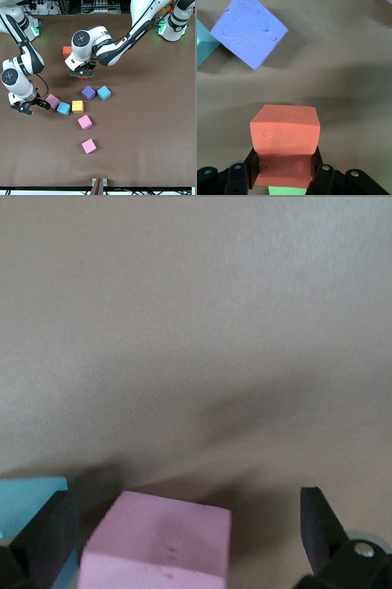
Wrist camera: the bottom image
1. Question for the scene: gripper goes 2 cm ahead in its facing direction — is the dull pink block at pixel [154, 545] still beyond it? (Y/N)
N
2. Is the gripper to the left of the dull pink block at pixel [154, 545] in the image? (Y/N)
N
